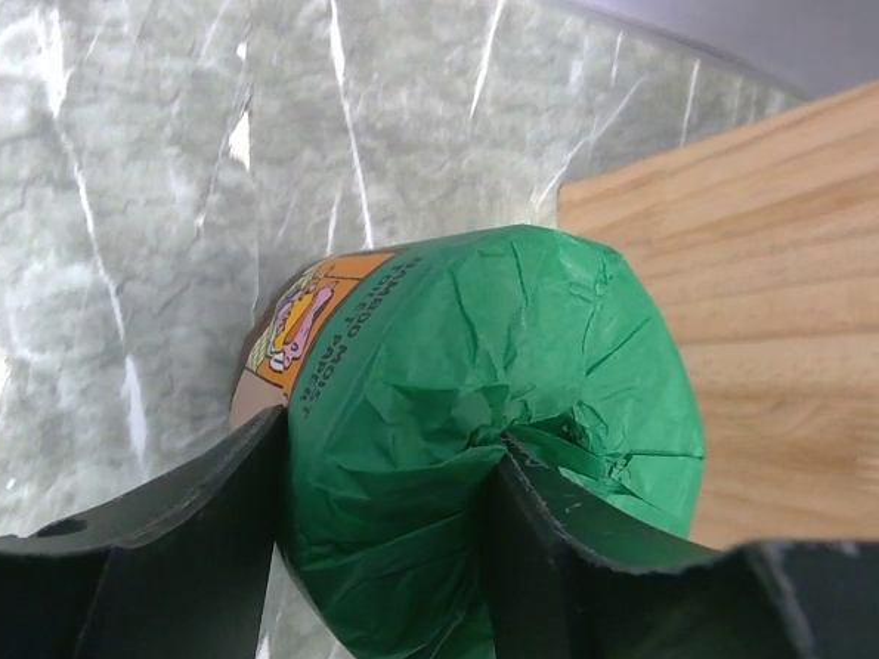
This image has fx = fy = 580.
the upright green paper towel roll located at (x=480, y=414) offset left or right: Right: 0.02 m.
